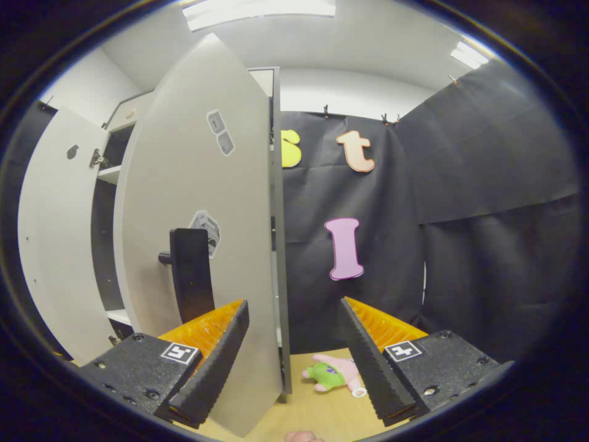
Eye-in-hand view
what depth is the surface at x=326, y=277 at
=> approximately 0.788 m
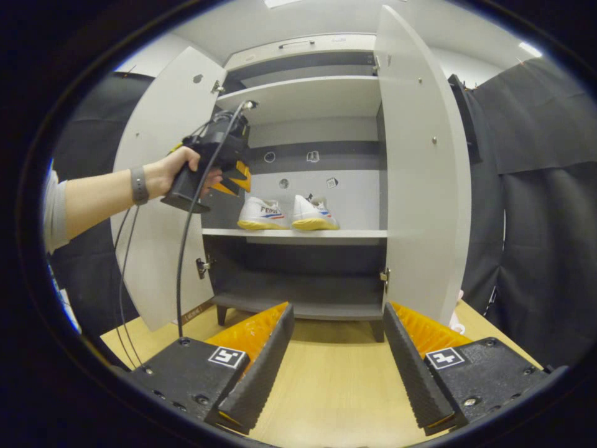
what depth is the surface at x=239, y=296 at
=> approximately 0.495 m
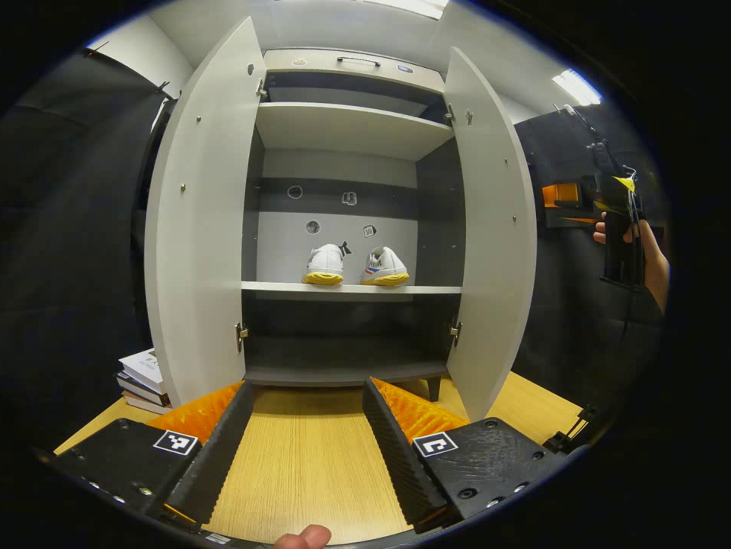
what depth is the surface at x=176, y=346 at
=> approximately 0.202 m
